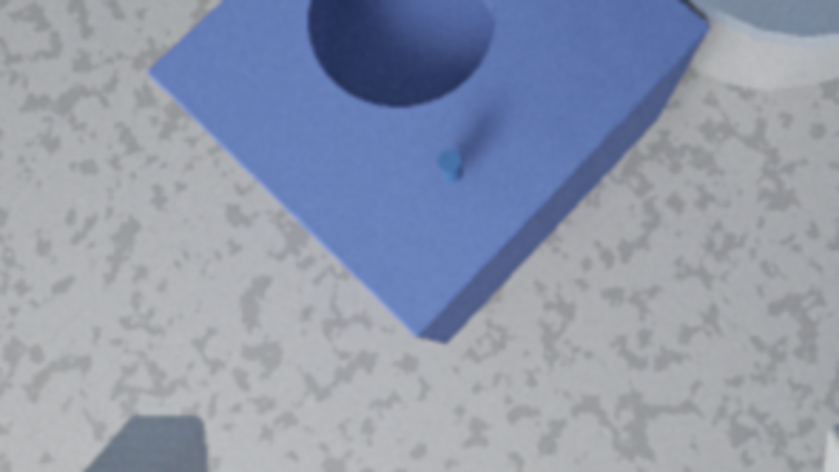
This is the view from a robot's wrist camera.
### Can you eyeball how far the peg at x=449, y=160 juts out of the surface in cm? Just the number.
0.9

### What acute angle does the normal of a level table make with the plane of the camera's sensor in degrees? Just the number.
79

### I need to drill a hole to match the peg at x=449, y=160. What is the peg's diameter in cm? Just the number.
0.4

